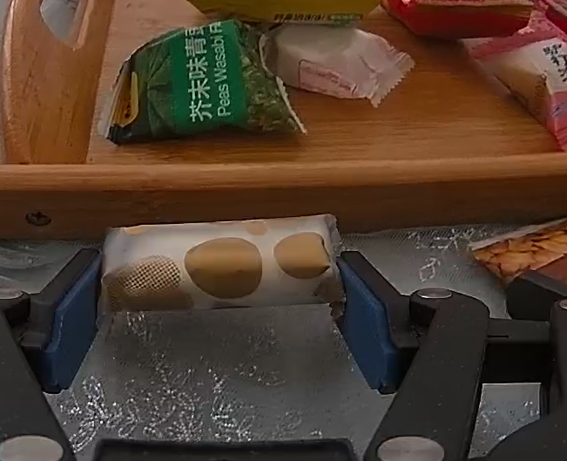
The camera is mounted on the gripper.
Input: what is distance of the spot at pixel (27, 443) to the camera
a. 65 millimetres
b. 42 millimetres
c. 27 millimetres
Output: a. 65 millimetres
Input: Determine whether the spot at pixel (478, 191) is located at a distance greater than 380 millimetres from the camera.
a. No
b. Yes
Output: a. No
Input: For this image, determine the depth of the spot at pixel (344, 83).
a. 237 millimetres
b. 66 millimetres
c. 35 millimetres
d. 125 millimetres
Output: a. 237 millimetres
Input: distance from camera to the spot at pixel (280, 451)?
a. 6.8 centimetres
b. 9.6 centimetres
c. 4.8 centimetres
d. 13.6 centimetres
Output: a. 6.8 centimetres
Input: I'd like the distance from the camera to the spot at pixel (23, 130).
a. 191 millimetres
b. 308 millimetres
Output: a. 191 millimetres
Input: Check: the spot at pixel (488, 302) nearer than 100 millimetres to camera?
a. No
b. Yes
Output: a. No
